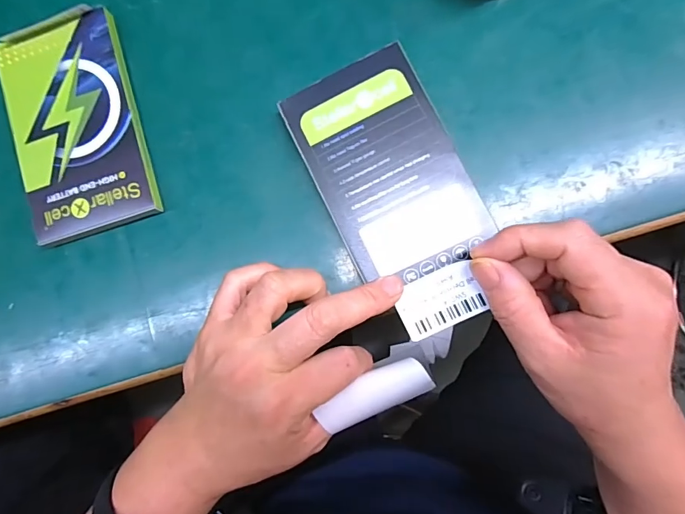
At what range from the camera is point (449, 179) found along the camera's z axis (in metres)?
0.239

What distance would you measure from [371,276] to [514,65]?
15.2 centimetres

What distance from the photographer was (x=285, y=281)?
0.678ft

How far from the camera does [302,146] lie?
24.6cm

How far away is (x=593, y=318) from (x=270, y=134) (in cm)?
19.5

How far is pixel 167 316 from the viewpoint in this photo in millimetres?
250

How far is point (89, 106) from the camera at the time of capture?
0.822 ft

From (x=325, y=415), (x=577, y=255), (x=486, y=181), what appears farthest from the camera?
(x=486, y=181)

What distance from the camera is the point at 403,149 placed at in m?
0.243

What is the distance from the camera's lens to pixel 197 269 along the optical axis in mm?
253

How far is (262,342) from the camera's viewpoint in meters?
0.202

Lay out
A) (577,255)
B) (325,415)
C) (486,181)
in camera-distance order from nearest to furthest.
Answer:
1. (577,255)
2. (325,415)
3. (486,181)

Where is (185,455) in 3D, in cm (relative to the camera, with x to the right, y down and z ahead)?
(-8.5, 10.7, 21.6)

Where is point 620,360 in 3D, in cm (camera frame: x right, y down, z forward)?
(11.9, 4.5, 19.1)

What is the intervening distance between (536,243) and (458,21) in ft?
0.497

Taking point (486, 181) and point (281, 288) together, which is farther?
point (486, 181)

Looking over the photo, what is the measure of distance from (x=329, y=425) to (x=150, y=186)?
0.571 feet

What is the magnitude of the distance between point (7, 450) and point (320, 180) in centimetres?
53.0

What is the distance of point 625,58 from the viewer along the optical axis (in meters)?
0.259

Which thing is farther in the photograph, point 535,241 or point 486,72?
point 486,72

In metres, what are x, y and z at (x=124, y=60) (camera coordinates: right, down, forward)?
(-0.140, -0.125, 0.263)

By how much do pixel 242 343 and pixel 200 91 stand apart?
0.163 metres

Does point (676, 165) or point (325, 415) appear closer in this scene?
point (325, 415)
